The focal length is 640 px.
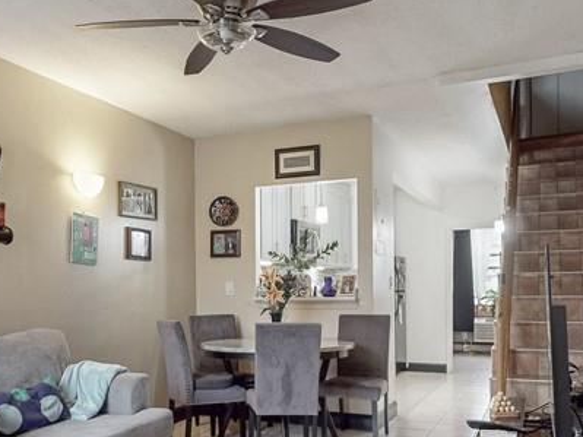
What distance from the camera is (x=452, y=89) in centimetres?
511

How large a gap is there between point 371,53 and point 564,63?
124 centimetres

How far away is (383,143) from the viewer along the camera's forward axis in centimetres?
619

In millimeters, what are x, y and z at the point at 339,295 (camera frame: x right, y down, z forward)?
(387, 715, 5758)

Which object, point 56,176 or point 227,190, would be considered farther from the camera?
point 227,190

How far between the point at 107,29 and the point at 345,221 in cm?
338

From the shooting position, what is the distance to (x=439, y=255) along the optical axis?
9320 millimetres

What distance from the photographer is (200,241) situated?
6.09 m

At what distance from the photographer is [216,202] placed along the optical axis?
605cm

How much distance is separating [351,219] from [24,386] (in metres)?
3.63

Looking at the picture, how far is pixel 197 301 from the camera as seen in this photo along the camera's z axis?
604 cm

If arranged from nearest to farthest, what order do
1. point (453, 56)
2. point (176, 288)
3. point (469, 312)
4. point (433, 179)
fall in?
1. point (453, 56)
2. point (176, 288)
3. point (433, 179)
4. point (469, 312)

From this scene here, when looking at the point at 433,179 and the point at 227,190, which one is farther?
the point at 433,179

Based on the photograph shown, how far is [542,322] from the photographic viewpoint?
4.87m

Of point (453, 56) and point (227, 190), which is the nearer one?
point (453, 56)

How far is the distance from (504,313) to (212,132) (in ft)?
10.3

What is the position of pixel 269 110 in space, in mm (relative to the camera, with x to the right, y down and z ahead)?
(-224, -852, 5390)

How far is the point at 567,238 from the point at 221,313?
3015mm

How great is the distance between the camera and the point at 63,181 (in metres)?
4.46

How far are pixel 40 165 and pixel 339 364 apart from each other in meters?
2.76

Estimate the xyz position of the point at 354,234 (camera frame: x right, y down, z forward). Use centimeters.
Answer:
(50, 17, 576)

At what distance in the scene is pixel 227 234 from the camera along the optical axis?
598 centimetres

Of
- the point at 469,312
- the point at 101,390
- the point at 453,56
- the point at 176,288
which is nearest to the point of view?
the point at 101,390
